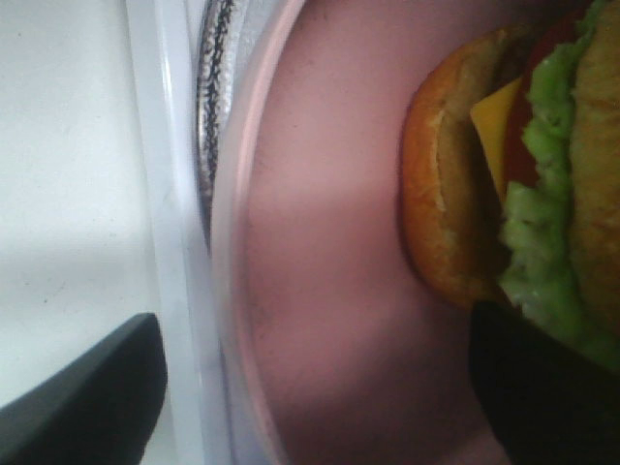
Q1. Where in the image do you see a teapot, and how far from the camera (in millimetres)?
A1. The camera can't see the teapot from here.

Q2. Which of the spot at [619, 294] and the spot at [164, 425] is at the greater distance from the camera? Reply in plain English.
A2. That would be the spot at [164, 425].

Q3. What distance separates the small round burger at [513, 183] from the camera (millimetres)? Reply in plain English.
A3. 123 mm, roughly.

